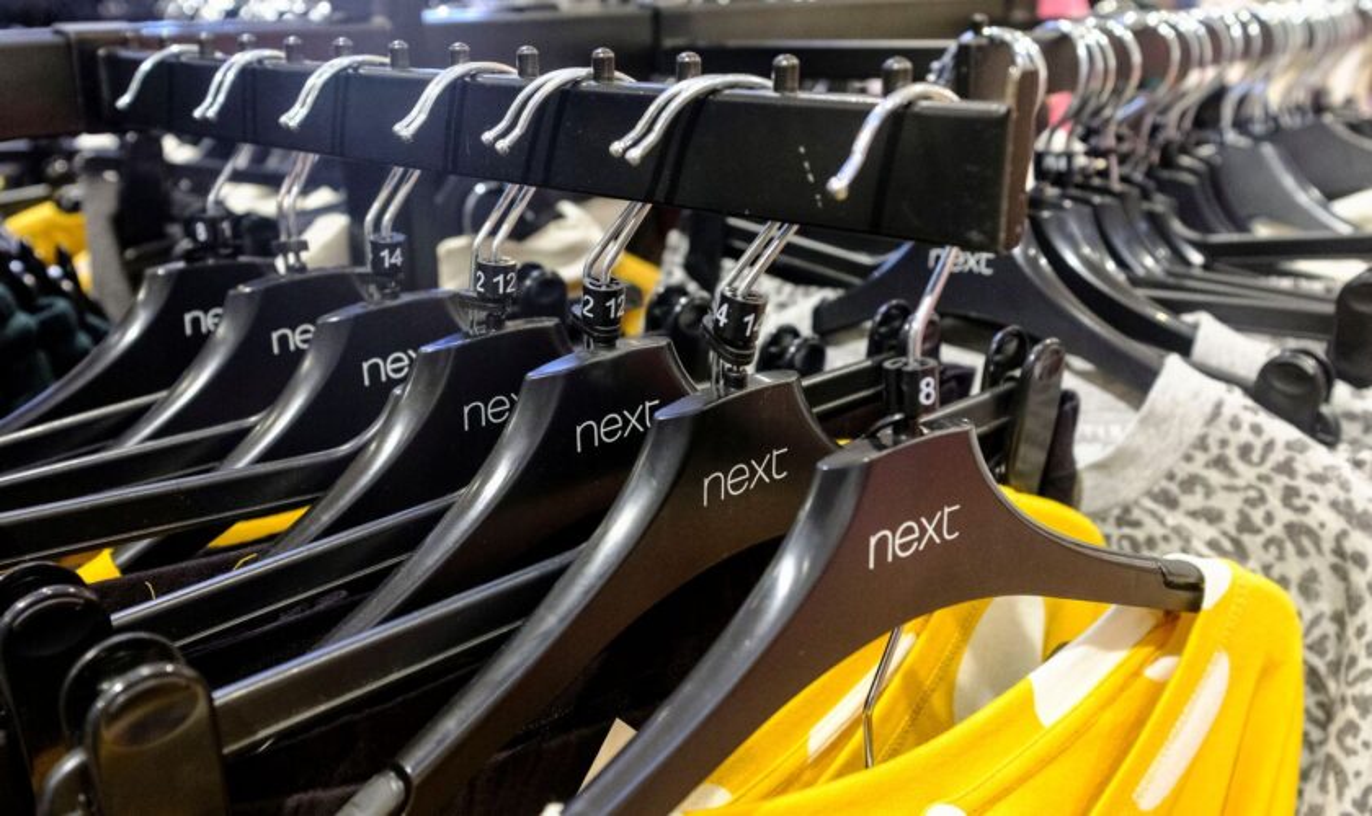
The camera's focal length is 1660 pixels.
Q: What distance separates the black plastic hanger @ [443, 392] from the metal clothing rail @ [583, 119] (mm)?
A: 157
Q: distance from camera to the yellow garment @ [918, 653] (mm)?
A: 858
